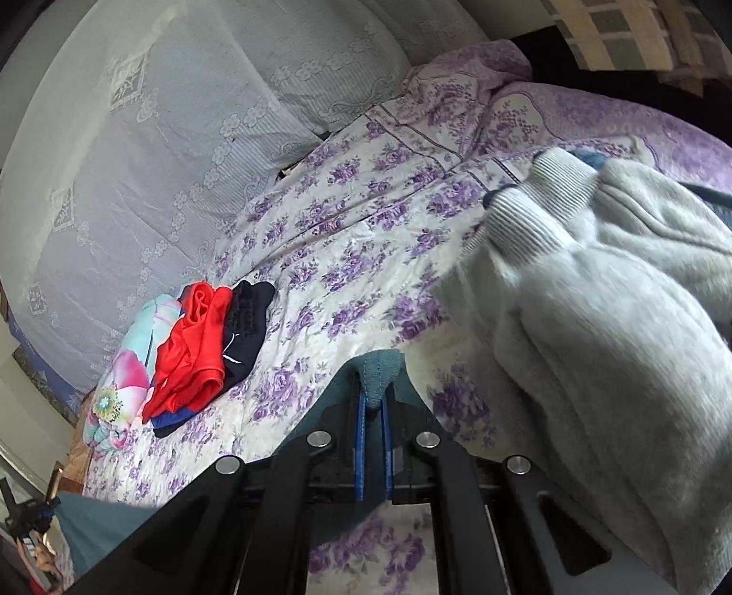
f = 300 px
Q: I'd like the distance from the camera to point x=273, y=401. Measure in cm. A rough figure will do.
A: Around 25 cm
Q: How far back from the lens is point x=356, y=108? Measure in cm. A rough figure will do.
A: Around 49 cm
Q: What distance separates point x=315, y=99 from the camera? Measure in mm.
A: Around 470 mm
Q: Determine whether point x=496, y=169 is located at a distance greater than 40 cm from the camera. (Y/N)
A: N
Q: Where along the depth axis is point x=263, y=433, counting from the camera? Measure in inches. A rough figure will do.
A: Around 9 in
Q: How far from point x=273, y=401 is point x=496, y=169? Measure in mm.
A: Around 341 mm
